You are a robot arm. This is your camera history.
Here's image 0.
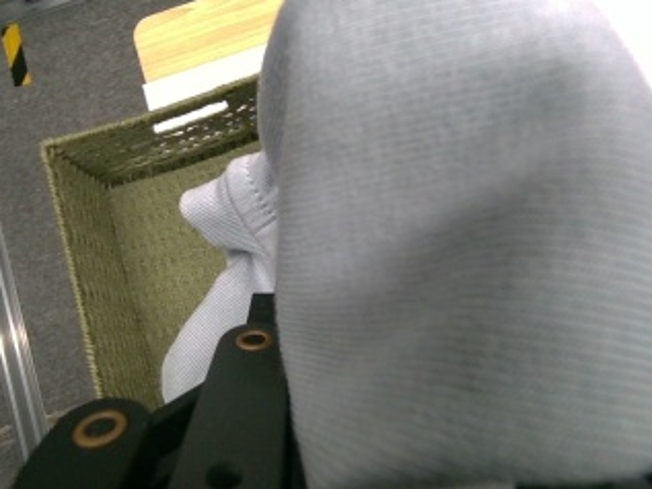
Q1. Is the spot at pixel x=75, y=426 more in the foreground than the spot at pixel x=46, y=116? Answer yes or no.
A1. Yes

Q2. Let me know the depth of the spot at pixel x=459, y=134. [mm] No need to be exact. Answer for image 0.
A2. ~66 millimeters

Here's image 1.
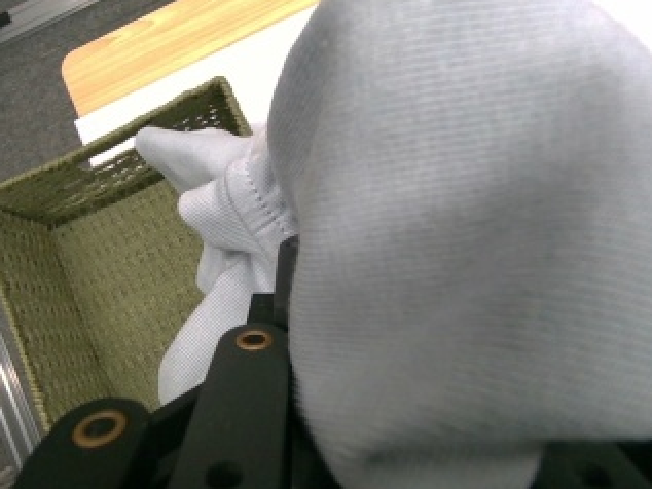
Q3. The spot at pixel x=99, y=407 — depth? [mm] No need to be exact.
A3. ~64 millimeters

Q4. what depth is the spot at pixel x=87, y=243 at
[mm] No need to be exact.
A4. ~476 millimeters

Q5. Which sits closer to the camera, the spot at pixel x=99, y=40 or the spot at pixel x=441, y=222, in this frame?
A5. The spot at pixel x=441, y=222

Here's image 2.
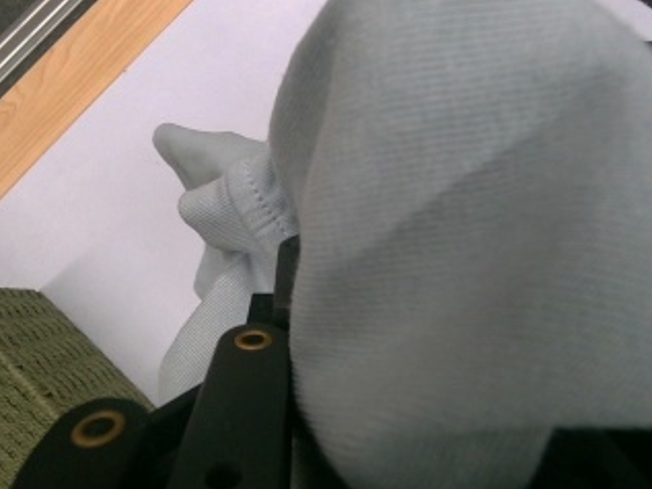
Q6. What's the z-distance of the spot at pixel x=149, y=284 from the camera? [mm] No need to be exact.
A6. ~421 millimeters

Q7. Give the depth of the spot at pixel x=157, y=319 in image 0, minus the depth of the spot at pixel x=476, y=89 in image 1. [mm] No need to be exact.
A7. 403 millimeters

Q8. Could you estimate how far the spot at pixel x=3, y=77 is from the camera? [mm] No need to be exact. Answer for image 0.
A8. ~1150 millimeters

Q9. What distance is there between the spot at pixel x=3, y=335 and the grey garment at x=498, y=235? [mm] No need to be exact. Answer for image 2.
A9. ~365 millimeters

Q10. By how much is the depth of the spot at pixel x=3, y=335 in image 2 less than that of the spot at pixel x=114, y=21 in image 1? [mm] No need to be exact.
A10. 853 millimeters

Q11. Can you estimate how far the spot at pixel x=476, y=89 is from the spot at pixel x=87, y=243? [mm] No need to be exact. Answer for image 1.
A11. ~502 millimeters

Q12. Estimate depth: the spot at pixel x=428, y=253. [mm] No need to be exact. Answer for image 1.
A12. ~66 millimeters

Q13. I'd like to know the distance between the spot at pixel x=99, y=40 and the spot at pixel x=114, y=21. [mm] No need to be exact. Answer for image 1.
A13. ~779 millimeters

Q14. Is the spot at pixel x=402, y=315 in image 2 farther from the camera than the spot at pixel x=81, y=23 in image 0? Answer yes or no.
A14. No

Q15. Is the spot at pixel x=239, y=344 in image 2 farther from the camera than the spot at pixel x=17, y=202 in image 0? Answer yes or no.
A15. No

